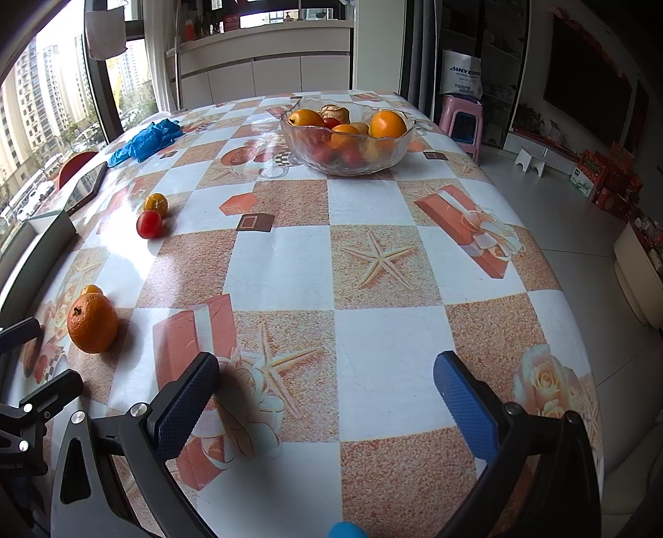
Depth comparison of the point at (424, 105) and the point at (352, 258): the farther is the point at (424, 105).
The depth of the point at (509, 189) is 128 centimeters.
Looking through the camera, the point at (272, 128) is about 31 centimeters away.
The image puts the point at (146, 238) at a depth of 16 centimeters.
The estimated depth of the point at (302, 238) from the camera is 16 centimeters.
